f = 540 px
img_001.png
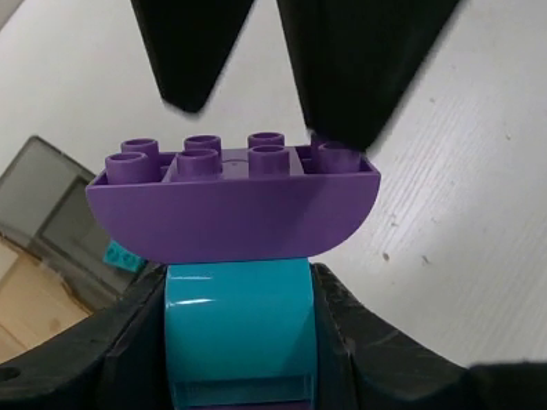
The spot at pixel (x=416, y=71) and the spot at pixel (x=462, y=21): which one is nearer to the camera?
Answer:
the spot at pixel (x=416, y=71)
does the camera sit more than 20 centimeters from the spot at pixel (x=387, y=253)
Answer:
yes
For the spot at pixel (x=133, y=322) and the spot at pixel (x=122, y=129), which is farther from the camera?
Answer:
the spot at pixel (x=122, y=129)
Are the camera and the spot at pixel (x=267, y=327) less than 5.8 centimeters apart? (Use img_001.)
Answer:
no
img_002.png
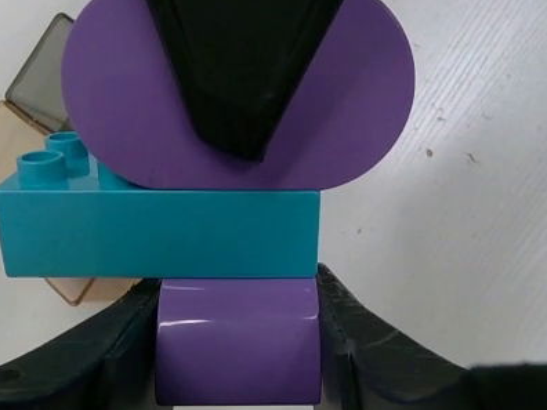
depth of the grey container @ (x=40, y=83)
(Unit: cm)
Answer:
approximately 41.8 centimeters
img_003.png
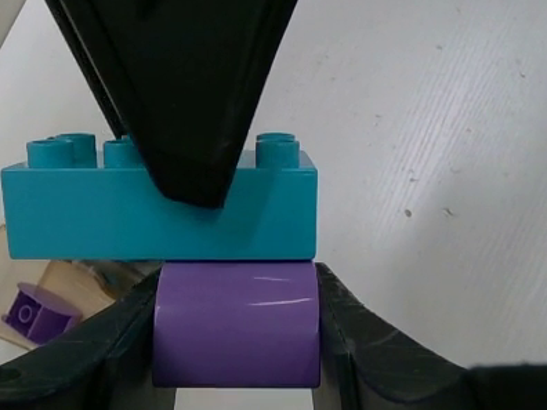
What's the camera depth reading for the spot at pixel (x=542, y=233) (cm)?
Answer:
approximately 34.6 centimeters
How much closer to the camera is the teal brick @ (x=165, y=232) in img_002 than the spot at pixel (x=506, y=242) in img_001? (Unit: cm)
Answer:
25.6 centimeters
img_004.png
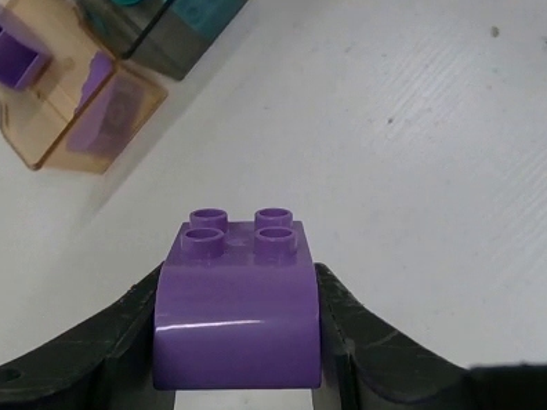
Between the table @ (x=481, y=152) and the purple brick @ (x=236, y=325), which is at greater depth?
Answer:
the table
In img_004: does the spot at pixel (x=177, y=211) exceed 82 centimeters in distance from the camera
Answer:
no
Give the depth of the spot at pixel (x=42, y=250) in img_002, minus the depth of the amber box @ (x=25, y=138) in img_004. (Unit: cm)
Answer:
-20.2 centimeters
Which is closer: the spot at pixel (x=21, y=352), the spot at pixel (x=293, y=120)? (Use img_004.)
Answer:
the spot at pixel (x=293, y=120)
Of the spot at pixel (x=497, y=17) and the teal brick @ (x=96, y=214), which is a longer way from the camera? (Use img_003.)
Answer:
the spot at pixel (x=497, y=17)
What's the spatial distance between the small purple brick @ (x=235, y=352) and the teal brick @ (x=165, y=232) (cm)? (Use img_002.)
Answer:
approximately 2.8 centimeters
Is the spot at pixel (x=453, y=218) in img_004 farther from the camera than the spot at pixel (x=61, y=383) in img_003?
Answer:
yes
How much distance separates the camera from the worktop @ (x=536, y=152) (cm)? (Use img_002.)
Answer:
approximately 34.6 centimeters
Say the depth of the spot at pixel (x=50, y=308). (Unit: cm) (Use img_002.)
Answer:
approximately 43.6 centimeters
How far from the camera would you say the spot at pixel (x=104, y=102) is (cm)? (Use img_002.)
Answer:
approximately 9.6 centimeters
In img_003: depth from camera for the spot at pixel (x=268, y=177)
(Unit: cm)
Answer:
approximately 10.6 centimeters
